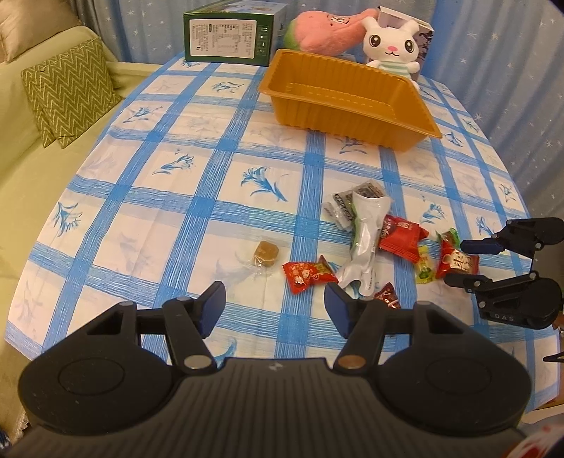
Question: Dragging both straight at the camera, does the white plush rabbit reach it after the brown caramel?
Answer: Yes.

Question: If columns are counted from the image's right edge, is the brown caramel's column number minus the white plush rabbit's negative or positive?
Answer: Positive.

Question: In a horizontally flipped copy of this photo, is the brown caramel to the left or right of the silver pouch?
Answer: Right.

